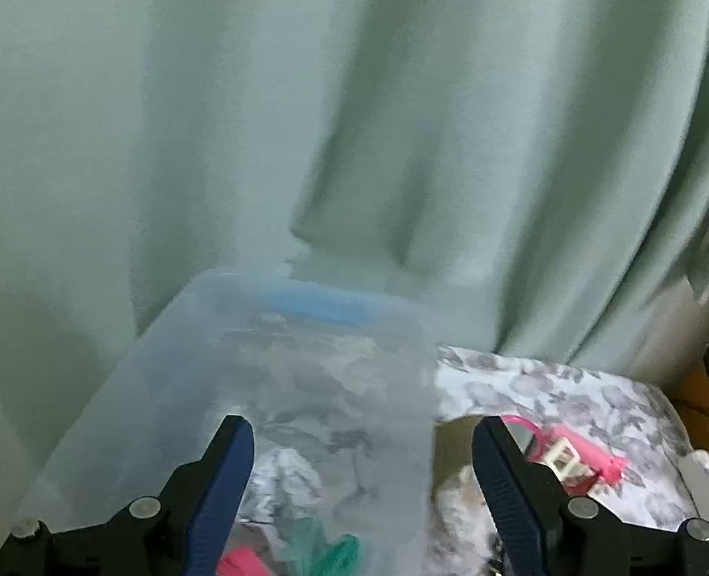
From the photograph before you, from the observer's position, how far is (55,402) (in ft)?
0.845

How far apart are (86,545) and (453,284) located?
0.467 metres

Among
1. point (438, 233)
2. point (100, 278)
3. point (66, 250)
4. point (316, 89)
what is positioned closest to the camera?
point (66, 250)

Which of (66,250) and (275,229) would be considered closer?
(66,250)

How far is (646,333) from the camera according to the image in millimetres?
515

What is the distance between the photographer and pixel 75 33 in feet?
0.581

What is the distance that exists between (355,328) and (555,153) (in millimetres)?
291

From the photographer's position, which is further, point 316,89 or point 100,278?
point 316,89

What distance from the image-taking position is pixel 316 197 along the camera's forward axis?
47.9cm

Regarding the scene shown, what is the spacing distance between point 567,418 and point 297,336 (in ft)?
1.169

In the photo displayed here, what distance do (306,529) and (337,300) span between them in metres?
0.190

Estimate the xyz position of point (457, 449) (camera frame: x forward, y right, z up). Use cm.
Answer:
(34.5, 8.9, -13.9)

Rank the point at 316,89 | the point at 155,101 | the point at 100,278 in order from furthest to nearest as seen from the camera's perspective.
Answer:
the point at 316,89, the point at 155,101, the point at 100,278

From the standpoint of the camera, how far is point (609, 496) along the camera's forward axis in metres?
0.377

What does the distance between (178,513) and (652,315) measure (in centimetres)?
61.4

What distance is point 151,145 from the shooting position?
0.348 meters

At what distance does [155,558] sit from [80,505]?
0.645 ft

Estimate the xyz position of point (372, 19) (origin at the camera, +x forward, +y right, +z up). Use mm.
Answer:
(355, 16, 258)

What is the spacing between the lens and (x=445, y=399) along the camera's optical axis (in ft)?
1.611

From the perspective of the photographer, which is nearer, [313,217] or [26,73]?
[26,73]

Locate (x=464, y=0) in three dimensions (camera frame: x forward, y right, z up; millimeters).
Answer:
(306, 94, 253)

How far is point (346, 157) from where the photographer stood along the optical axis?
0.435 m

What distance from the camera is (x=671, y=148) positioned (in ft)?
1.118
